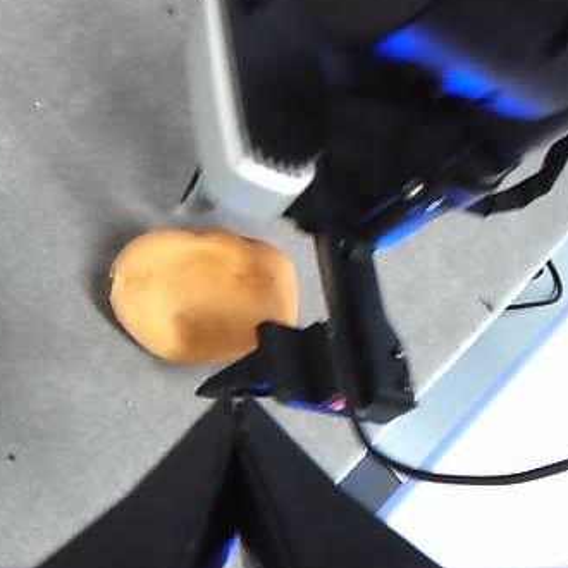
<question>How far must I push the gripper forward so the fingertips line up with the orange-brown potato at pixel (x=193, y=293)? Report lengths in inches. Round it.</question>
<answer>Approx. 9 in.</answer>
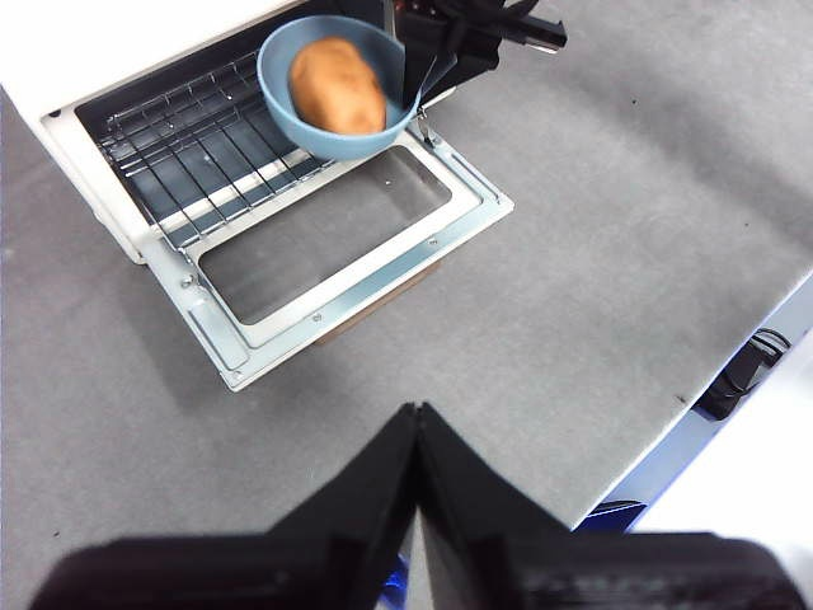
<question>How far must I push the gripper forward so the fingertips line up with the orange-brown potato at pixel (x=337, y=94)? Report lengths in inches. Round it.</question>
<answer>Approx. 15 in.</answer>
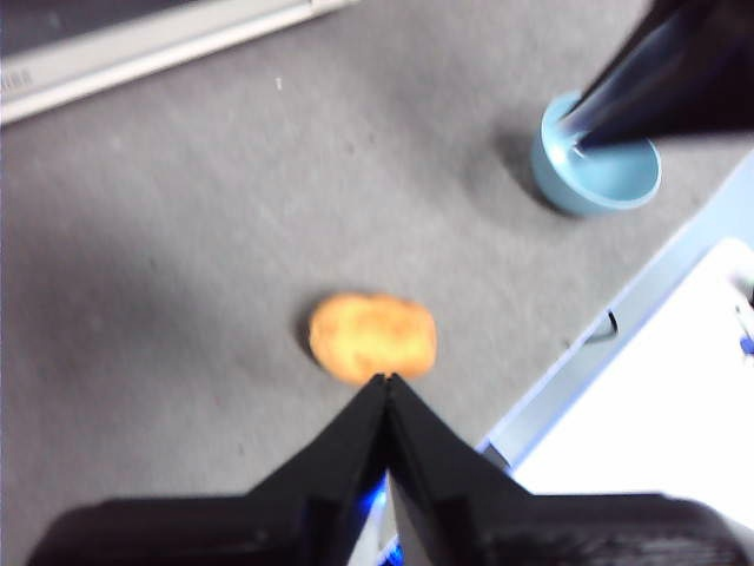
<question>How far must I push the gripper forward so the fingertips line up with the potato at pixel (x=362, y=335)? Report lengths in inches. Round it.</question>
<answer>Approx. 9 in.</answer>
